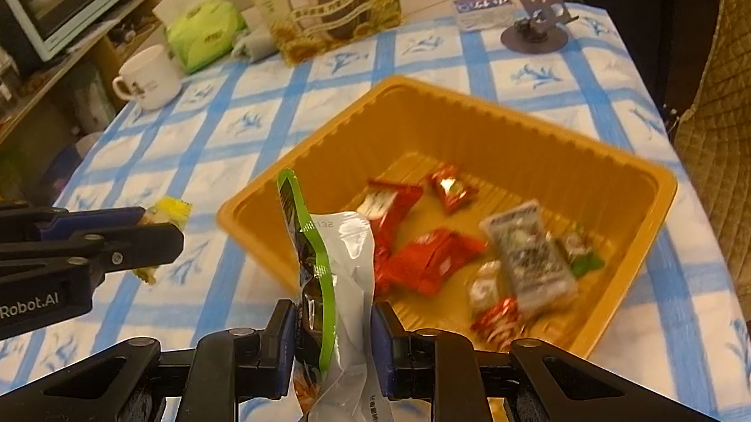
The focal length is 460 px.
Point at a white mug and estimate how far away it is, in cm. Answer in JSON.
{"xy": [148, 78], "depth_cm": 66.2}
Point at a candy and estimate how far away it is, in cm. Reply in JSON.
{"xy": [455, 192], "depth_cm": 35.9}
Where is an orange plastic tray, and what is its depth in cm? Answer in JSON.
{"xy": [407, 128], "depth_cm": 42.0}
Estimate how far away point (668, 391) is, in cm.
20.9
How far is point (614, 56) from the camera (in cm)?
44.7
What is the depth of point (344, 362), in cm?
12.1
